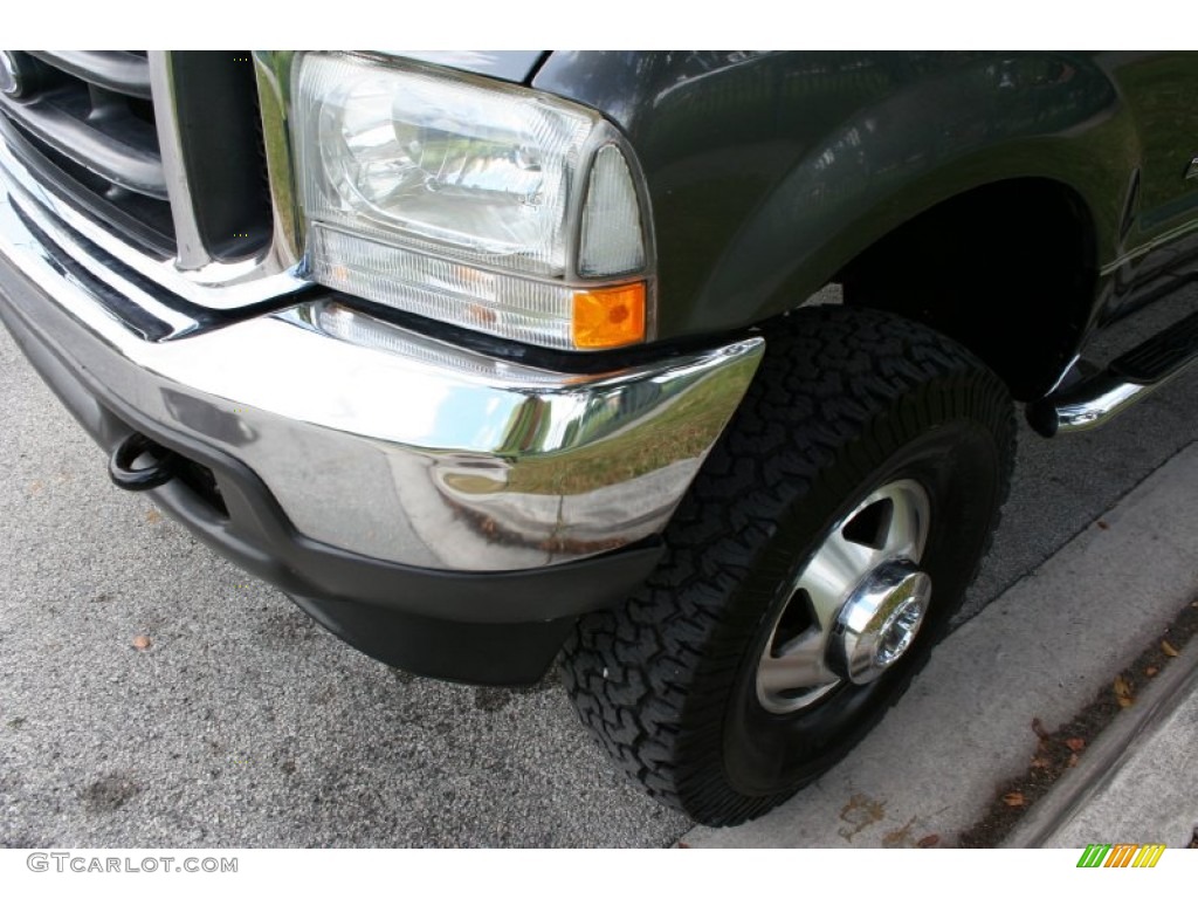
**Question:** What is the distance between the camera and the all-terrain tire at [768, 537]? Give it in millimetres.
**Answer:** The camera sees the all-terrain tire at [768, 537] at a depth of 1953 mm.

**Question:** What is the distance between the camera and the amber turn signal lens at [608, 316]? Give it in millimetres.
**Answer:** The camera sees the amber turn signal lens at [608, 316] at a depth of 1747 mm.

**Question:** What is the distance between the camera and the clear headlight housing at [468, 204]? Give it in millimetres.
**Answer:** The camera sees the clear headlight housing at [468, 204] at a depth of 1741 mm.

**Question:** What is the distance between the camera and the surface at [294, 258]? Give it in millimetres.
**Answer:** The camera sees the surface at [294, 258] at a depth of 1841 mm.

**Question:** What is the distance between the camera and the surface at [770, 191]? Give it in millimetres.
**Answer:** The camera sees the surface at [770, 191] at a depth of 1779 mm.

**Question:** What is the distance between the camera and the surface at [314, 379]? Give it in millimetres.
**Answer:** The camera sees the surface at [314, 379] at a depth of 1754 mm.

